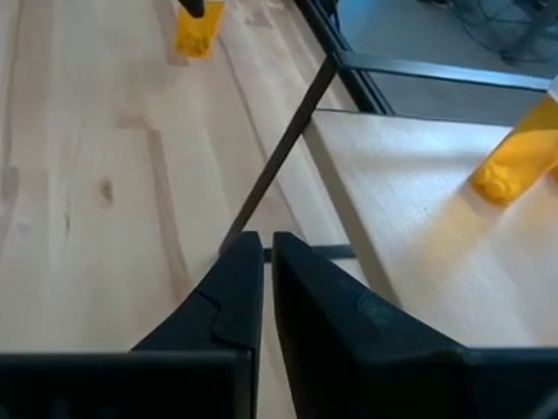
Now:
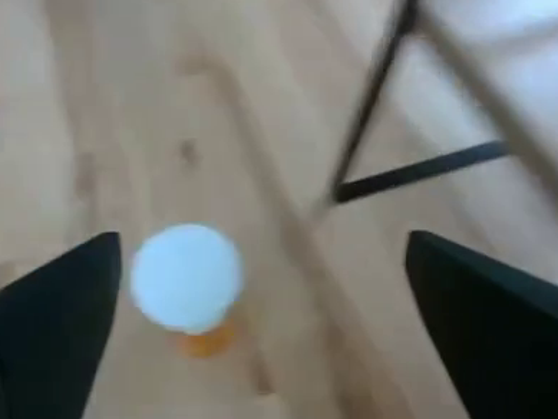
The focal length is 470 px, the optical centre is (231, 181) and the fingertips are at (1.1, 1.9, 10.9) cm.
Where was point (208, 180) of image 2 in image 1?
[117, 219]
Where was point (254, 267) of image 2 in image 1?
[139, 305]
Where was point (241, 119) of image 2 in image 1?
[158, 177]
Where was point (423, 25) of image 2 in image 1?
[310, 131]
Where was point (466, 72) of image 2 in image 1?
[324, 170]
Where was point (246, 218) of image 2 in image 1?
[143, 262]
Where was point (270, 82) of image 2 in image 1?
[190, 153]
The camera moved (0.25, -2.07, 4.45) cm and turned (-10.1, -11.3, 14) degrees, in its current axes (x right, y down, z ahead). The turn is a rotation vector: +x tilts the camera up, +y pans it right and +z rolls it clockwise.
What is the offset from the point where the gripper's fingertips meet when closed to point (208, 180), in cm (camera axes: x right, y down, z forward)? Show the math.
In image 1: (117, 219)
Lens distortion: small
Corrected for the turn = (117, 219) rotated by (10.1, 11.3, -14) degrees = (214, 151)
Shift in y = 151 - 180 = -29 px
Pixels from centre = 151 - 181 = -30 px
Depth = (focal length × move down - pixels from centre × move ahead) / shift = (470 × (-2.07) - (-30) × 4.45) / (-29) = (-972.9 - (-133.5)) / (-29) = -839.4 / (-29) = 28.9 cm
Right of the camera = (x - centre x) × depth / focal length = (208 - 231) × 28.9 / 470 = -1.4 cm
Down from the camera = (y - centre y) × depth / focal length = (180 - 181) × 28.9 / 470 = -0.1 cm
Offset = (right, down, depth) - fingertips = (-1.4, -0.1, 28.9) - (1.1, 1.9, 10.9) = (-2.5, -2.0, 18.0) cm
If I closed now, would that point be between the fingertips? no
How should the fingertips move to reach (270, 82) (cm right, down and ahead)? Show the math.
In image 1: (190, 153)
Lens distortion: small
Corrected for the turn = (190, 153) rotated by (10.1, 11.3, -14) degrees = (266, 68)
Shift in y = 68 - 82 = -14 px
Pixels from centre = 68 - 181 = -113 px
Depth = (focal length × move down - pixels from centre × move ahead) / shift = (470 × (-2.07) - (-113) × 4.45) / (-14) = (-972.9 - (-502.85)) / (-14) = -470.05 / (-14) = 33.6 cm
Right of the camera = (x - centre x) × depth / focal length = (270 - 231) × 33.6 / 470 = 2.8 cm
Down from the camera = (y - centre y) × depth / focal length = (82 - 181) × 33.6 / 470 = -7.1 cm
Offset = (right, down, depth) - fingertips = (2.8, -7.1, 33.6) - (1.1, 1.9, 10.9) = (1.7, -9.0, 22.7) cm
If I closed now, would that point be between the fingertips? no
